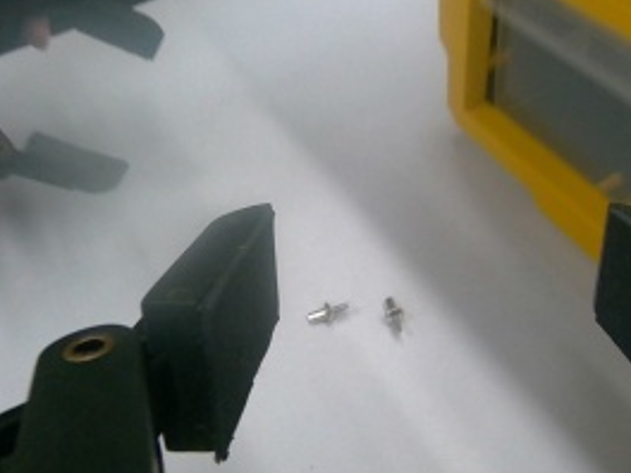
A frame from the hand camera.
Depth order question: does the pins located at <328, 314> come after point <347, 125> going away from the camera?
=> no
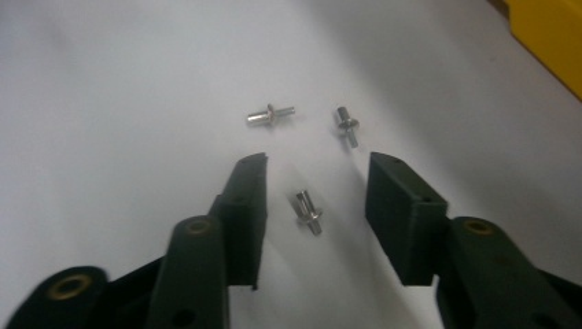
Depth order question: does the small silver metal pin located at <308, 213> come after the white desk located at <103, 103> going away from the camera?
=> no
